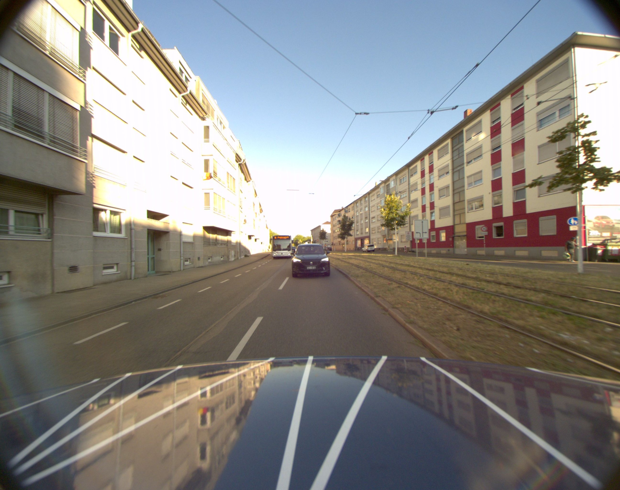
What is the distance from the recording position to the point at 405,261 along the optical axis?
1570cm

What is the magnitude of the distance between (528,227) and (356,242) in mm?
49857

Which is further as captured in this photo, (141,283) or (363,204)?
(363,204)

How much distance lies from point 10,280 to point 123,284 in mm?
3487

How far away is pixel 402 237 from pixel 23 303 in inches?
1730

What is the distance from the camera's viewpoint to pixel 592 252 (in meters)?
15.1

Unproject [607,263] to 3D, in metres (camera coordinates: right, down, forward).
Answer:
(19.18, 1.01, 14.10)

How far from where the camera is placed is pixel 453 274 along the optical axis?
9.50 meters

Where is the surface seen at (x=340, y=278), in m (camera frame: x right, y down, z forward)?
(1.38, 1.45, 10.28)

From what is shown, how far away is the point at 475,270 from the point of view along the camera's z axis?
1031 centimetres

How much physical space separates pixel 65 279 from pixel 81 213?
96.8 inches

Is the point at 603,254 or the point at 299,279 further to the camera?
the point at 603,254

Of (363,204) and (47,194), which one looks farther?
(363,204)

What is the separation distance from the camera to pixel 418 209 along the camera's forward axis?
35.9m

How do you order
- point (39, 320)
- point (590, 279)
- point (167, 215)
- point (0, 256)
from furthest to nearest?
point (167, 215), point (590, 279), point (0, 256), point (39, 320)

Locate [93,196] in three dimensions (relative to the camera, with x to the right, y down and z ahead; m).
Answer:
(-8.67, -2.01, 8.67)

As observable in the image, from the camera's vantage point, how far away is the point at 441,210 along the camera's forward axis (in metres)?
30.3

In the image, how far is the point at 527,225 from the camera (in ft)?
62.6

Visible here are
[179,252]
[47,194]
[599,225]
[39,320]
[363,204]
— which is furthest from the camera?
[363,204]

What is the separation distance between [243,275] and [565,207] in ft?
78.2

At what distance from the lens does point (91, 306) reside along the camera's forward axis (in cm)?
631

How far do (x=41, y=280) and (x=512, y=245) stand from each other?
3071cm

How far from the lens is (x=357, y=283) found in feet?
27.2
